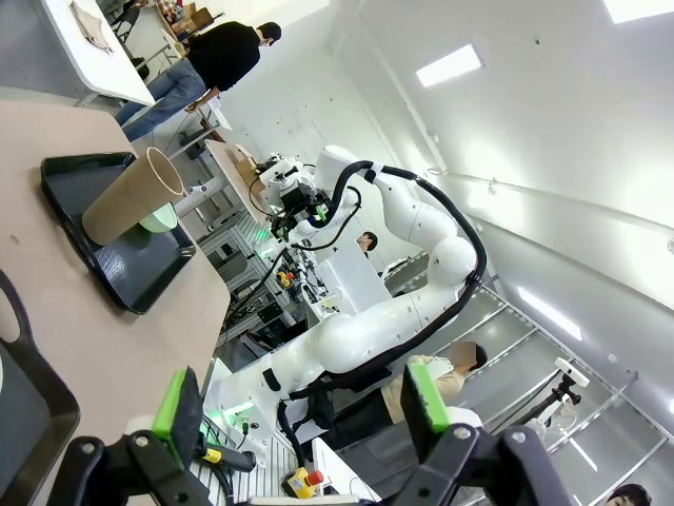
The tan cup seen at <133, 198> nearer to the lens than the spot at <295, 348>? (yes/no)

Yes

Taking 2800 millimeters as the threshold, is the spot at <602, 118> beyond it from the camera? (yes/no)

No

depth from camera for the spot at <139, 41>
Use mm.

3370 millimeters

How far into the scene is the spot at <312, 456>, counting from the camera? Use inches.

43.4 inches

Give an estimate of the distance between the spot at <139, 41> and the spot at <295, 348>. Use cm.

414.1 centimeters

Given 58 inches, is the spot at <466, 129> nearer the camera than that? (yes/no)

No

